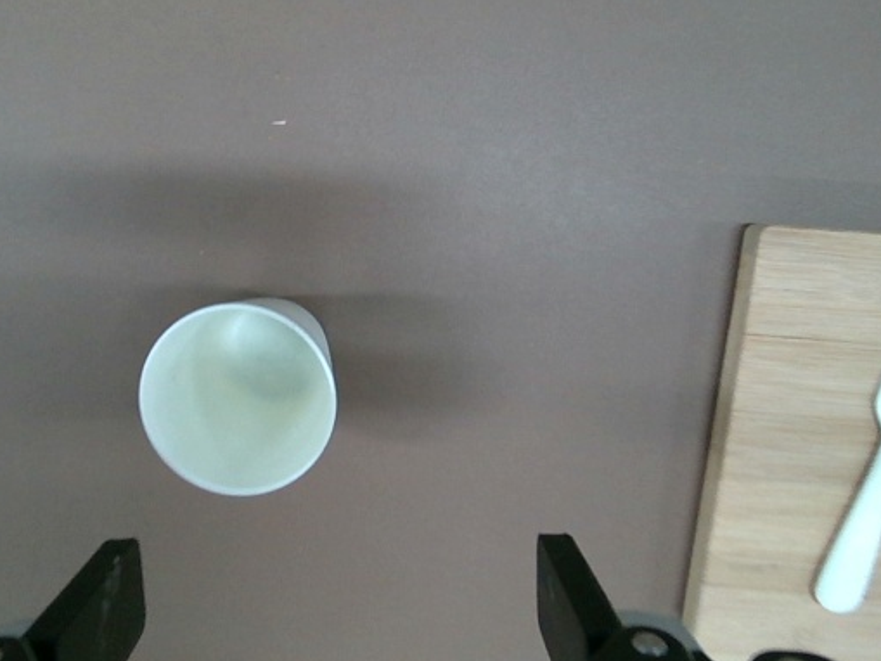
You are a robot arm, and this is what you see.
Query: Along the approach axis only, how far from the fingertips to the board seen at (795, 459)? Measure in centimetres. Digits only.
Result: 15.8
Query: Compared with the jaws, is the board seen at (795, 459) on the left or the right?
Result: right
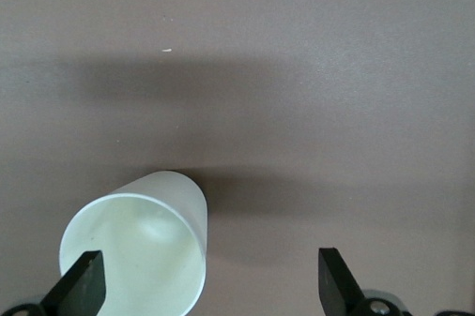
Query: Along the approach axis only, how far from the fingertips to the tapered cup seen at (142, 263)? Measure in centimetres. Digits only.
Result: 6.7
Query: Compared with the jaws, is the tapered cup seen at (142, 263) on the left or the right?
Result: left
